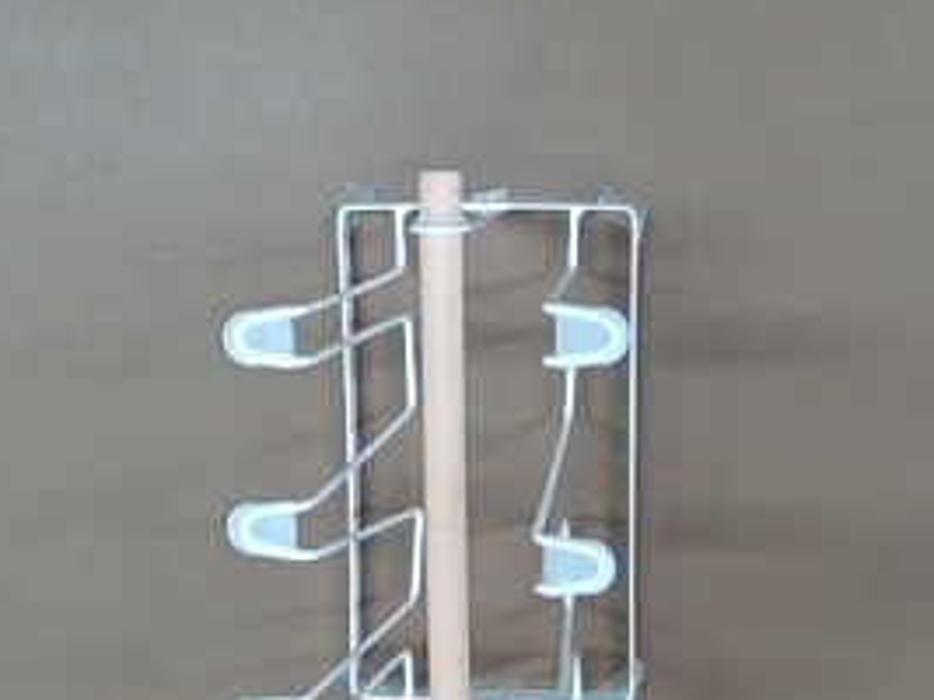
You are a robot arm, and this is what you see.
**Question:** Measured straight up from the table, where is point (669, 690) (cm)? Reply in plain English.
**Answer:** Measured up from the table, point (669, 690) is at 0 cm.

